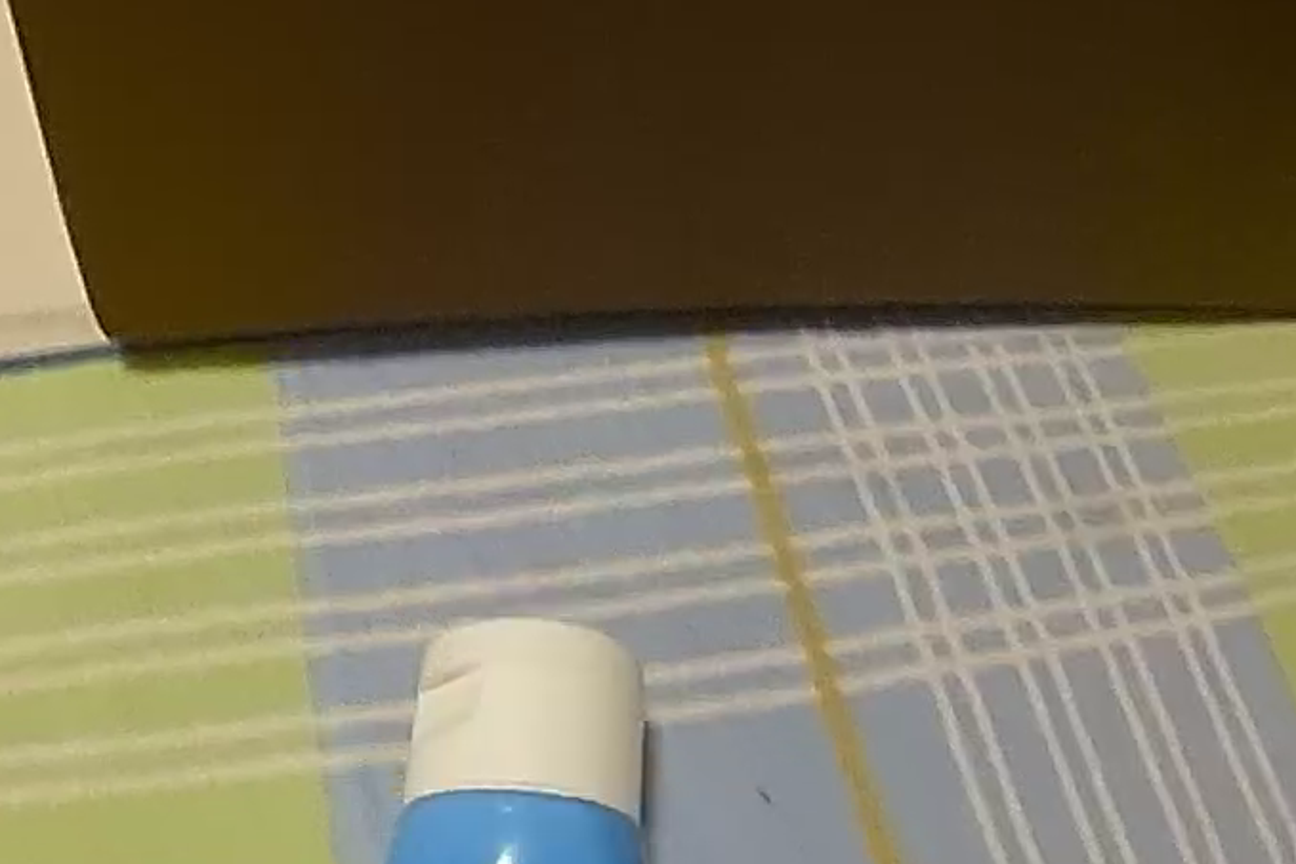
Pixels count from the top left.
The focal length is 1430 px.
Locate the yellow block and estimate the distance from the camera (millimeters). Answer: I can't find the yellow block in this picture.
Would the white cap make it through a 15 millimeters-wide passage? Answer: No
